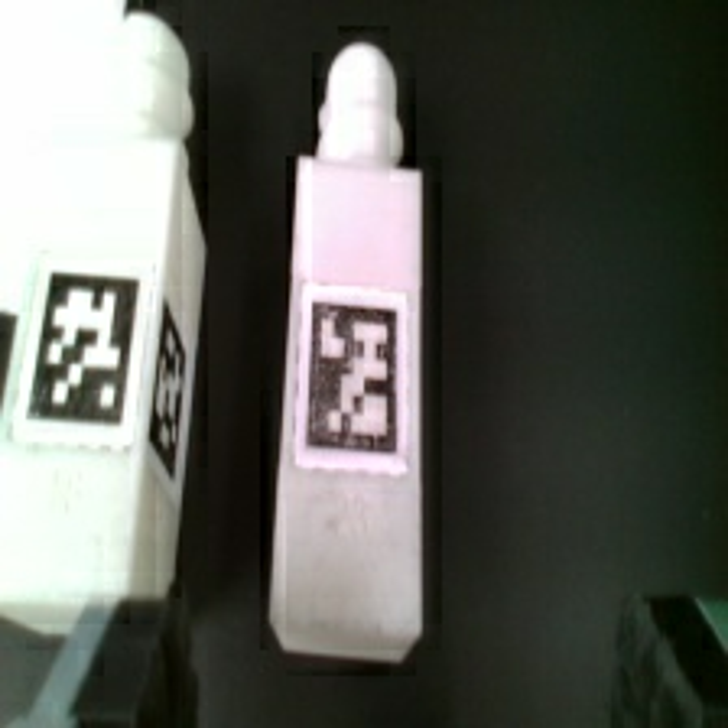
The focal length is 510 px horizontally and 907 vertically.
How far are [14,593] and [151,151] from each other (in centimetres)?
6.0

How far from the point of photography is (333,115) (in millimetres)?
138

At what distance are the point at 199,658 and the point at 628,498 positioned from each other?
11.7 cm

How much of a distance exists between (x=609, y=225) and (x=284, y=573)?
12.1cm

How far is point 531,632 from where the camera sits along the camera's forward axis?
13.4 cm

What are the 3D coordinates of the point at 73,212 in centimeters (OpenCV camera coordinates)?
(-6.7, -1.9, 11.7)

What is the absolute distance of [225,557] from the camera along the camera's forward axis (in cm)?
13.2

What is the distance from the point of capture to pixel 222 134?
159 millimetres

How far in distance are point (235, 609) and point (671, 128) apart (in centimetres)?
16.3

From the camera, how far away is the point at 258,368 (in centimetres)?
14.4

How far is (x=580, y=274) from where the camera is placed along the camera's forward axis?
0.519 feet

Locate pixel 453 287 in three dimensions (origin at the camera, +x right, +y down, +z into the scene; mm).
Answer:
(25, -12, 154)

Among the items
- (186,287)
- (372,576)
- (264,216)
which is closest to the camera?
(372,576)

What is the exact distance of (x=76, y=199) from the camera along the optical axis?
0.12 metres

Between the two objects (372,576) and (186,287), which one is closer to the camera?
(372,576)

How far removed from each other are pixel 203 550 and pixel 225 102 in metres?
0.08

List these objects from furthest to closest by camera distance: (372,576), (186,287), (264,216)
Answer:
(264,216) → (186,287) → (372,576)

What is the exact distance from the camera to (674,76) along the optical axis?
0.18 meters

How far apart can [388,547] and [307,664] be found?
3.7cm

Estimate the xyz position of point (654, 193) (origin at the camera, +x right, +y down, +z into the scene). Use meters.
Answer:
(0.093, -0.030, 0.167)

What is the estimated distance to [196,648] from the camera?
0.416 ft

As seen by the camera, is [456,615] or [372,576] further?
[456,615]
